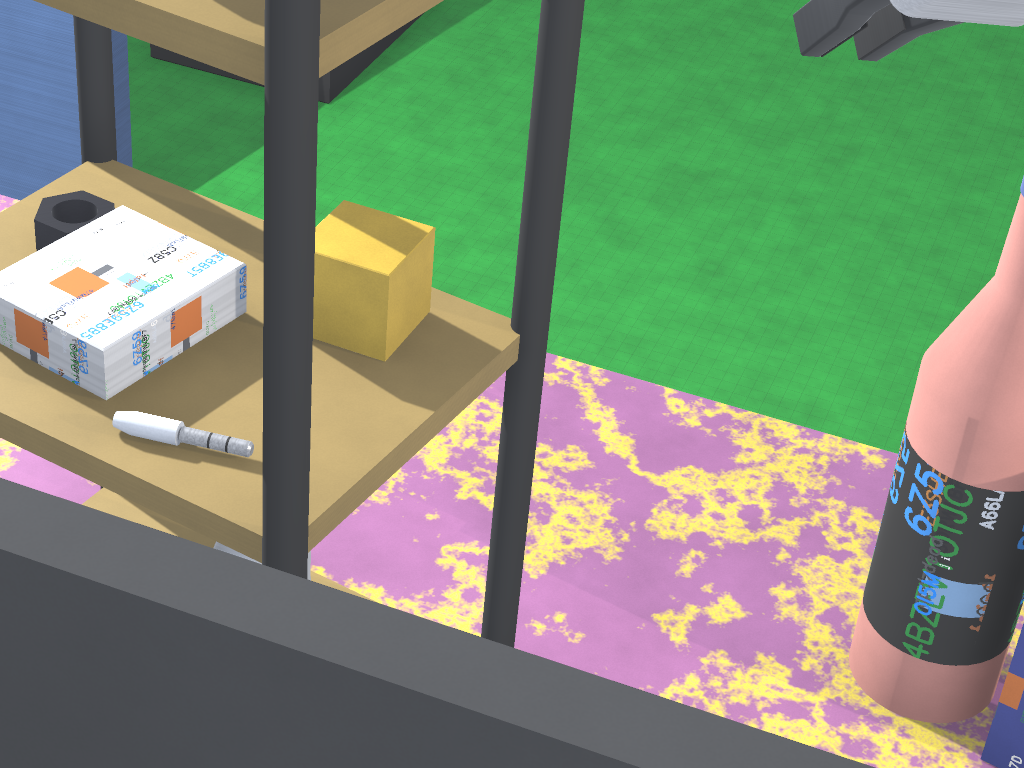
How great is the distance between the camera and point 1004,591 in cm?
92.9

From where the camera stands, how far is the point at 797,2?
3.636m

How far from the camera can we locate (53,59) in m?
2.607

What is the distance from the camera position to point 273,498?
0.699 metres

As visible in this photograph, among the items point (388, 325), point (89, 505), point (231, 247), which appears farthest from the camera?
point (89, 505)

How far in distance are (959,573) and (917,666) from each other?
64 mm

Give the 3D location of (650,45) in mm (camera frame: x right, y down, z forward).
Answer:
(244, -598, 3441)

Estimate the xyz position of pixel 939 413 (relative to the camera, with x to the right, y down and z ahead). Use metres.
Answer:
(0.194, 0.013, 0.885)

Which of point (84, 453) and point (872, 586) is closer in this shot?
point (84, 453)

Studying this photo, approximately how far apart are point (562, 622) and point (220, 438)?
309mm

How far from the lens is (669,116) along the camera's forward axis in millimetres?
3231

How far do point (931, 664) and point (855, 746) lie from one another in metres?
0.055

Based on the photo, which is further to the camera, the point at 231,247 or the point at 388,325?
the point at 231,247

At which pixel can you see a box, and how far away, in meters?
(117, 300), 0.798 meters

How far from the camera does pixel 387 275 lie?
0.796 m

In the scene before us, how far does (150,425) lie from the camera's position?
0.761 metres

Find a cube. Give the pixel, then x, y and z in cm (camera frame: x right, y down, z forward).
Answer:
[370, 279], at (-5.8, -4.3, 80.1)

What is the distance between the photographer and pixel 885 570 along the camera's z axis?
0.951 metres

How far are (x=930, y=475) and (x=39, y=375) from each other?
0.403 m
